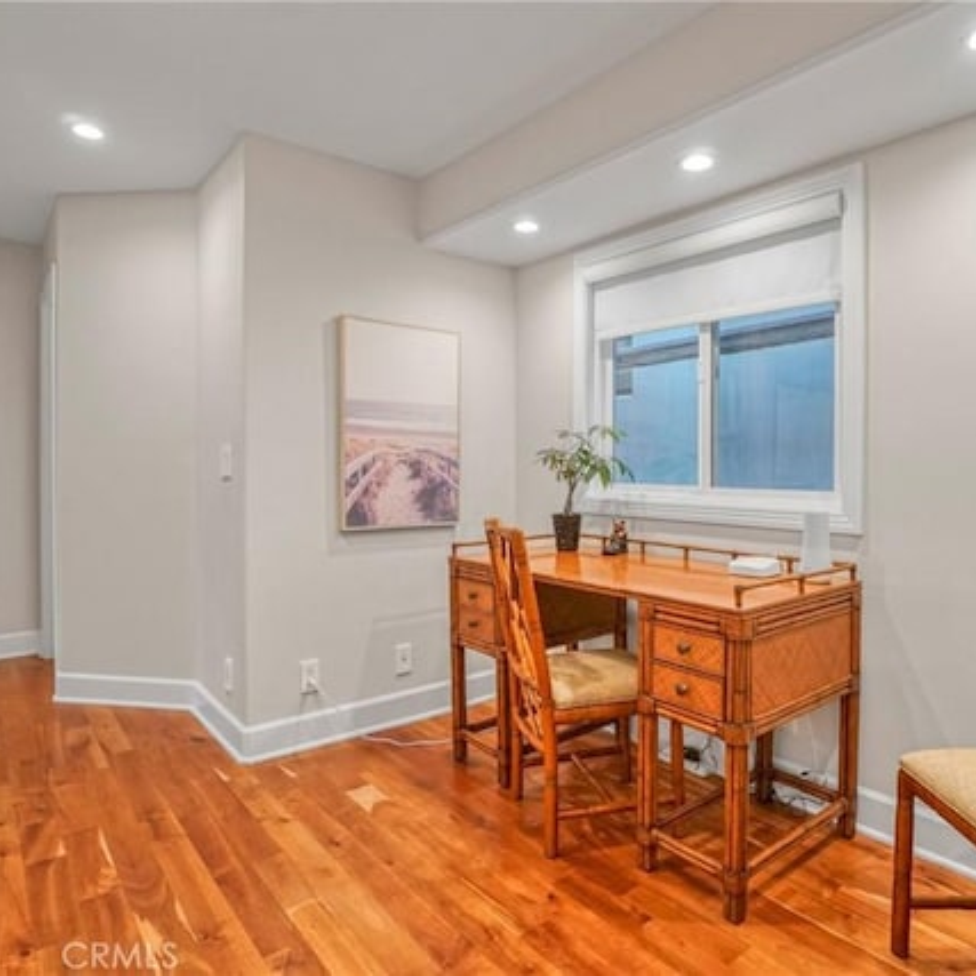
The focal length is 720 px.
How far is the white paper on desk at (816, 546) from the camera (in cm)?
221.5
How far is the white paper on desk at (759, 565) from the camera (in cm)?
225.7
